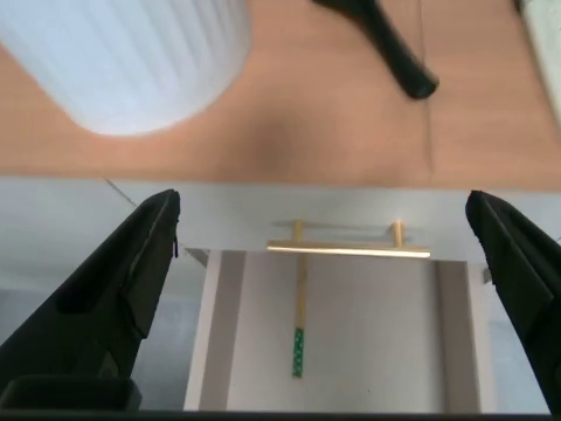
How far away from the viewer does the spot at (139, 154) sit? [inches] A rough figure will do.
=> 11 in
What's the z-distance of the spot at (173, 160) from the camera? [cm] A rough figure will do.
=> 28 cm
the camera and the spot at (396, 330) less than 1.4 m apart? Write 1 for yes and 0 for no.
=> 1
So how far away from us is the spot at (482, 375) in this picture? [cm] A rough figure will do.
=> 43 cm
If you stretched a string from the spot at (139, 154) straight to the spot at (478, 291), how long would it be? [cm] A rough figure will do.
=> 43 cm
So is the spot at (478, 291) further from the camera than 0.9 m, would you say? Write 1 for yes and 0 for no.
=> 0
